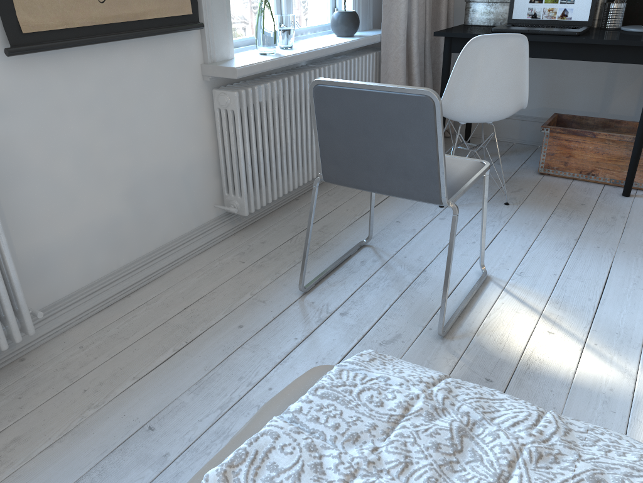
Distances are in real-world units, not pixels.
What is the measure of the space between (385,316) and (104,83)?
1244 millimetres

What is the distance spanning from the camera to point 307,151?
2799 mm

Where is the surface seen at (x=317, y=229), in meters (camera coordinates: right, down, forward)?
(-0.02, -0.10, 2.60)

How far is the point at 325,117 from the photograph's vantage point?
173cm

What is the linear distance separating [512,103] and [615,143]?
0.76 m

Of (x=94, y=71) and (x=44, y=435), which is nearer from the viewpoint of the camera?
(x=44, y=435)

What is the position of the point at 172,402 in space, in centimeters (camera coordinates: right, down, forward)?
(-42, 43, 158)

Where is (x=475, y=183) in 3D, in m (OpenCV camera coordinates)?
(0.86, -0.38, 3.09)

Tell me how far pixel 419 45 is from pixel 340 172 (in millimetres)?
1838

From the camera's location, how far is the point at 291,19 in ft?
8.21

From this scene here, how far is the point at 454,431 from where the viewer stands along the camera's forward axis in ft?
2.21

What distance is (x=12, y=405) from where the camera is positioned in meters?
1.58

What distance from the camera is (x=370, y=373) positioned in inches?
31.1

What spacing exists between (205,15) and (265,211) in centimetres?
95

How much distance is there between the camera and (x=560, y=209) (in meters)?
2.75

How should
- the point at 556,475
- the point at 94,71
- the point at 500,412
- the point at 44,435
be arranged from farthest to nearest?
the point at 94,71 → the point at 44,435 → the point at 500,412 → the point at 556,475

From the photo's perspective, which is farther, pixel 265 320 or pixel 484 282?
pixel 484 282

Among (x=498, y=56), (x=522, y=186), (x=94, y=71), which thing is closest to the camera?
(x=94, y=71)

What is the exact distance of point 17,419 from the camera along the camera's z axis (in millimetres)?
1536

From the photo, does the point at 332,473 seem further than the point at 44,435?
No

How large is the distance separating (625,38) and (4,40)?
8.53 ft

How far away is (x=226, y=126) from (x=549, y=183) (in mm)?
1823

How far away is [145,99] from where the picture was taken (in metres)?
2.04
